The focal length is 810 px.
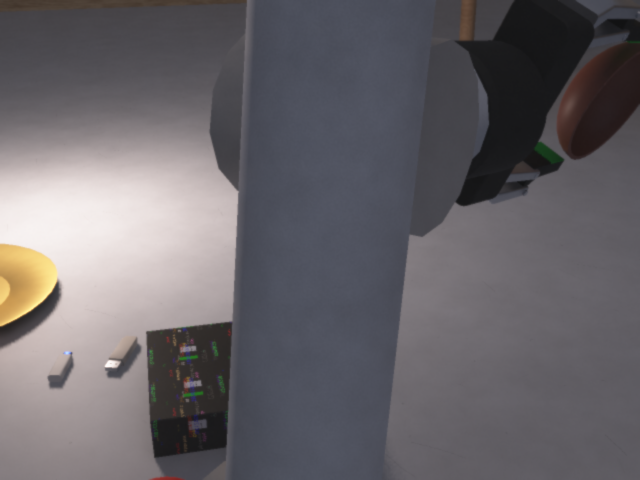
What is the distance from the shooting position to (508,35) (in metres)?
0.448

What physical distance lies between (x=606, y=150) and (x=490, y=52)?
0.958 m

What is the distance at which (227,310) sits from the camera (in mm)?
832

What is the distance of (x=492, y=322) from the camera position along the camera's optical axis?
80.5 cm

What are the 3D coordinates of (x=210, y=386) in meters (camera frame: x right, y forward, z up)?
(-0.088, 0.648, -0.118)

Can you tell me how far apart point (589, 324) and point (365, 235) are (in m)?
0.583

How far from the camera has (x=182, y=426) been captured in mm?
615

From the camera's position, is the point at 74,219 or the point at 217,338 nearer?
the point at 217,338

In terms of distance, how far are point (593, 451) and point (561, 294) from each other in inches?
10.22

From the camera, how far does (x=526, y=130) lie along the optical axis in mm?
426

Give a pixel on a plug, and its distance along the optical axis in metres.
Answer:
(60, 367), 0.725 metres

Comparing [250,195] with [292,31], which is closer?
[292,31]

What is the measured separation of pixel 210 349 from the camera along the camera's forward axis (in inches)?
27.50

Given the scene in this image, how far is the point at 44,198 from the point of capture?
1.129 m

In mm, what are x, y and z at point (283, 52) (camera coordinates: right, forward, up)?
(-12, 264, 61)

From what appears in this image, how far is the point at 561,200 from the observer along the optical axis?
110.3cm

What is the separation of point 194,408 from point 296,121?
0.402 m

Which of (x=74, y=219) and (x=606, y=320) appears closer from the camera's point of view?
(x=606, y=320)
